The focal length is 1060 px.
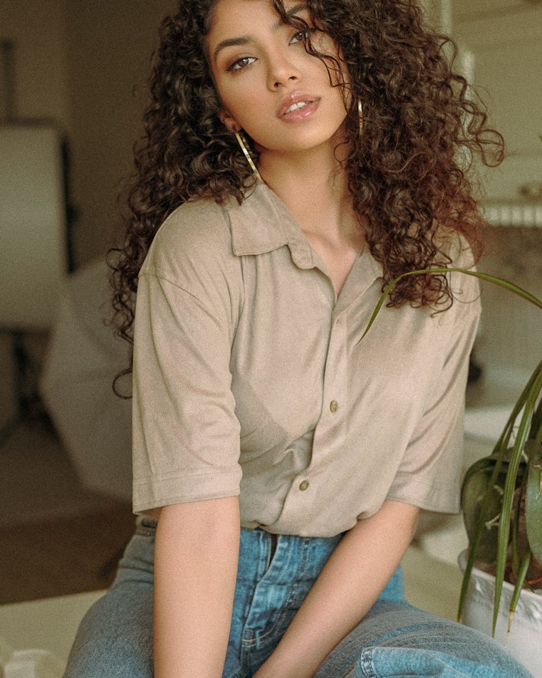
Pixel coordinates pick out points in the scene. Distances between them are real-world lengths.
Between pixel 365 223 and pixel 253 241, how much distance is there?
187 millimetres

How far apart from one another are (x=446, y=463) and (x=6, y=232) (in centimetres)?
527

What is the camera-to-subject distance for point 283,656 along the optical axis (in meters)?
1.29

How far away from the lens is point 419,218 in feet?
4.66

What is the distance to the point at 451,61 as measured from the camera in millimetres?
1490

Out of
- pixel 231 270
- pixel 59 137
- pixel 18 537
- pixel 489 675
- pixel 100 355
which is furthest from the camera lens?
pixel 59 137

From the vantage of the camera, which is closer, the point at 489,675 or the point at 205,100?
the point at 489,675

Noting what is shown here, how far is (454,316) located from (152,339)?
1.39 ft

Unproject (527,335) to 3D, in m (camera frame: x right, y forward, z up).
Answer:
(0.76, 3.16, 0.01)

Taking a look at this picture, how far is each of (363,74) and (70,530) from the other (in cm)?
359

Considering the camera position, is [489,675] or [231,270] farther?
[231,270]

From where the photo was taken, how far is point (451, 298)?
140cm

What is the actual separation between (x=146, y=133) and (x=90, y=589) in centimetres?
266

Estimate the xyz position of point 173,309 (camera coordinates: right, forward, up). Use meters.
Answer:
(-0.11, 1.25, 0.03)

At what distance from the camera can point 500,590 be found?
125 cm

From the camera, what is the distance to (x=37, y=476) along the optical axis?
5.40 m

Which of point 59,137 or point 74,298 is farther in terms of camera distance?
point 59,137

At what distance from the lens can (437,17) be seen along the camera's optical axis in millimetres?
2571

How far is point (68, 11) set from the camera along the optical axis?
651 centimetres

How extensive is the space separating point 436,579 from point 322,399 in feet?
2.25

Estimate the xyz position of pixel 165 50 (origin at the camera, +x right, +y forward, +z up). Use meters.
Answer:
(-0.14, 1.42, 0.39)

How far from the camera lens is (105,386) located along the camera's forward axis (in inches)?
138

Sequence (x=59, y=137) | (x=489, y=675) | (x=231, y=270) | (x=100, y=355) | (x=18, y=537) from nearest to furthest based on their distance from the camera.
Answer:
(x=489, y=675)
(x=231, y=270)
(x=100, y=355)
(x=18, y=537)
(x=59, y=137)
